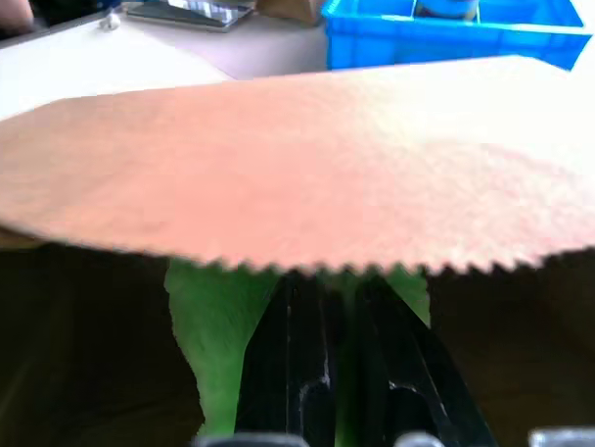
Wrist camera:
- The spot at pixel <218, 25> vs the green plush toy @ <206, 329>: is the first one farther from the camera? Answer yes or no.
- yes
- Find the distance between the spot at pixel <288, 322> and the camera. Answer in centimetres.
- ~7.2 centimetres
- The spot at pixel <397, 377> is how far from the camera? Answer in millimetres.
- ~61 millimetres
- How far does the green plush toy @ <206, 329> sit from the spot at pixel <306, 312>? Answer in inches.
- ~1.2 inches
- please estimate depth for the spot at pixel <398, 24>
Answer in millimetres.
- ~309 millimetres
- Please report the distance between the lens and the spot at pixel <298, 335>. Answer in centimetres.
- ~6.8 centimetres
